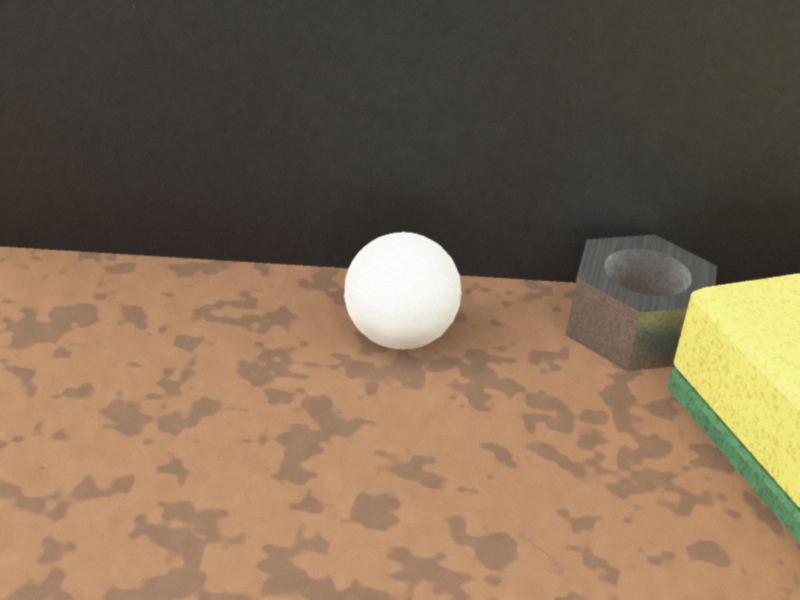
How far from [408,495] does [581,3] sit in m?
0.118

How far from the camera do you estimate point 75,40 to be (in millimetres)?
293

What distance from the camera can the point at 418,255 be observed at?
0.288 m

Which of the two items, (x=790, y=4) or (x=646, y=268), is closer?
(x=790, y=4)

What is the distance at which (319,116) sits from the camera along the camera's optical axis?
305mm

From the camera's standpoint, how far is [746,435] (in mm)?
270

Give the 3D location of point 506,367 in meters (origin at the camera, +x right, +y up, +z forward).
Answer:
(0.025, -0.016, 0.300)

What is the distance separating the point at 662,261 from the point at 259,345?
0.332 ft

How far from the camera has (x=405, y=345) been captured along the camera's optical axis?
29.3 cm

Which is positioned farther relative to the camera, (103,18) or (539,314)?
(539,314)

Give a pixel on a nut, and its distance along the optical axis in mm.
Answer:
(631, 315), 296 mm

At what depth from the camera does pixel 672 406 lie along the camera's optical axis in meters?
0.293

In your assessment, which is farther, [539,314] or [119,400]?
[539,314]

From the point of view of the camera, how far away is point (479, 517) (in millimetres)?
257

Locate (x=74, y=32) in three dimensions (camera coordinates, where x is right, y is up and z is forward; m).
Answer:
(-0.074, 0.061, 0.292)

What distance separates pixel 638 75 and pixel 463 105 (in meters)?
0.041

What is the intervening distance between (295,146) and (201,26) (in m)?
0.037

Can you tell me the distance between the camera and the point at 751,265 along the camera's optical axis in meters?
0.332
